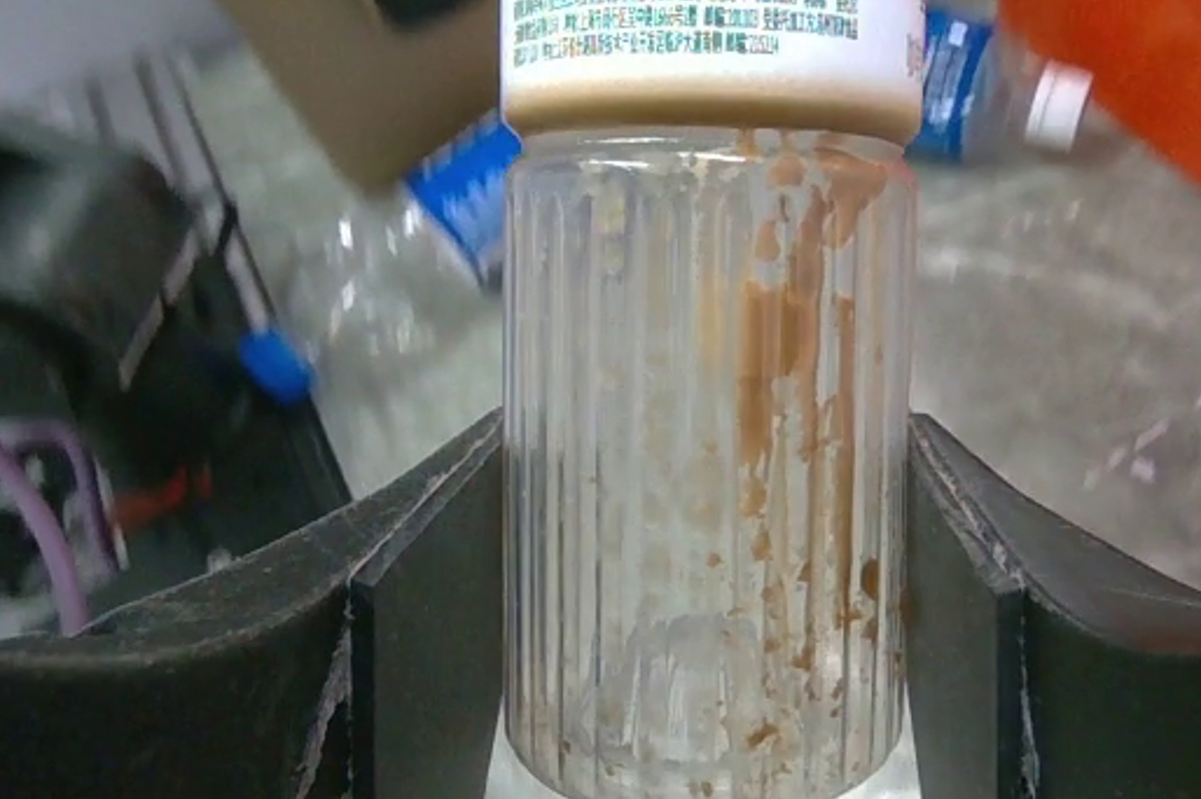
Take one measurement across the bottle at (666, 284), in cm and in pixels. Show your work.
Physical size ≈ 4.8 cm
Opposite edges: (505, 281), (909, 289)
Apparent size = sqrt((909 - 505)^2 + (289 - 281)^2) = 404 px
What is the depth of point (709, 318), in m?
0.108
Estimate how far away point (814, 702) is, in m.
0.111
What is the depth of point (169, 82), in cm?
59.9
